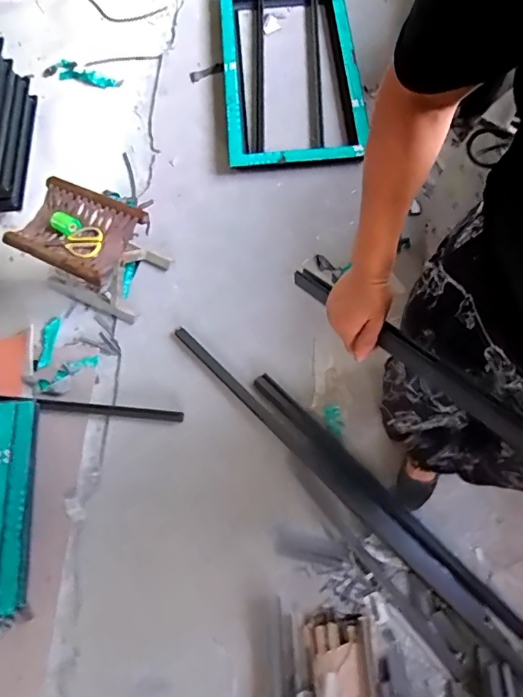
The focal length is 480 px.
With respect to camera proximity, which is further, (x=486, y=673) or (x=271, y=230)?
(x=271, y=230)

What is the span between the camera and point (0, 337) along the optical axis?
1550 mm

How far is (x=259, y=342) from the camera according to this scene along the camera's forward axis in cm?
153.2

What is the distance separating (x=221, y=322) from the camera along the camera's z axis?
61.14 inches

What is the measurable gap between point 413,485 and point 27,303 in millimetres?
1271

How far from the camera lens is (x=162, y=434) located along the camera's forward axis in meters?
1.446

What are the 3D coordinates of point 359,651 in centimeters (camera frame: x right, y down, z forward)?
(22.9, 69.3, 115.4)

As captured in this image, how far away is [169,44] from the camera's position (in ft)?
6.110

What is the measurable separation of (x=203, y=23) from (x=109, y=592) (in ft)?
6.609

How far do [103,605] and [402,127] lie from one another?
4.256 ft

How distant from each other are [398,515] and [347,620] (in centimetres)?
28.2

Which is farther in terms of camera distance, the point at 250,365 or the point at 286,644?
the point at 250,365

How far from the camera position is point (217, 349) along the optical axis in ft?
5.018

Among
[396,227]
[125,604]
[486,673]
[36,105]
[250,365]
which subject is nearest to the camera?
[396,227]

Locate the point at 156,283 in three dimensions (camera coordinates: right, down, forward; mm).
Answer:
(-330, -211, 1551)

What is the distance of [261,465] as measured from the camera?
1395 mm

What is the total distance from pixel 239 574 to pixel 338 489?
0.336 metres

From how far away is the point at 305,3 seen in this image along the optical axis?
1822 millimetres

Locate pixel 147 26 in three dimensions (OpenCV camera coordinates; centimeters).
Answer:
(-45.5, -129.4, 189.2)

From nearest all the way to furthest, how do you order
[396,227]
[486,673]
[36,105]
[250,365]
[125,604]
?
[396,227] → [486,673] → [125,604] → [250,365] → [36,105]

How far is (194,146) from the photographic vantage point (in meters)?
1.753

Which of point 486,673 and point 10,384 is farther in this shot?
point 10,384

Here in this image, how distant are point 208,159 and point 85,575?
1.351 metres
